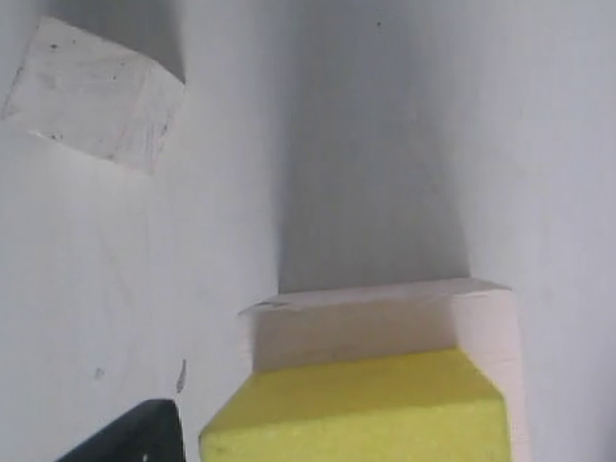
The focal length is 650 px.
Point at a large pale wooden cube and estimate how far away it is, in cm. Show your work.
Pixel: (90, 94)
Edges: (75, 147), (116, 43)
Size in pixels = sqrt((116 - 75)**2 + (147 - 43)**2) = 112 px
Physical size ~ 3.8 cm
Depth = focal length * physical size / size in pixels = 650 * 3.8 / 112 = 22.1 cm
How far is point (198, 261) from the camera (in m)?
0.264
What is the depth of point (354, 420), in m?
0.126
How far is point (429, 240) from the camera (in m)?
0.269
